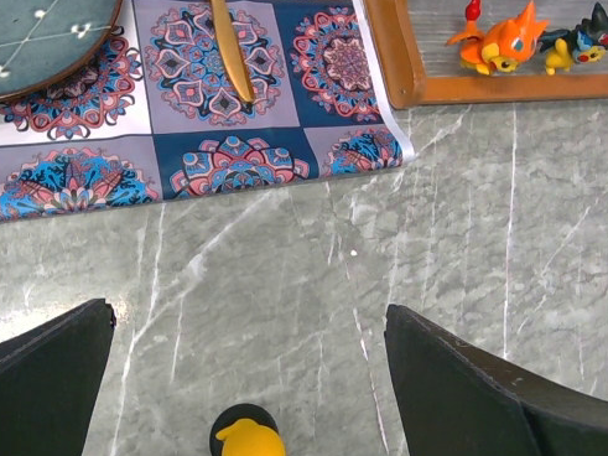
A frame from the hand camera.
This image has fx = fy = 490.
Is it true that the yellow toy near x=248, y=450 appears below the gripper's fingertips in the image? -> Yes.
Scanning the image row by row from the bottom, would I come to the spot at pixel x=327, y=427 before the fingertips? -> Yes.
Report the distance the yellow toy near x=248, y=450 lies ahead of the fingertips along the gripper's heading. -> Approx. 7 mm.
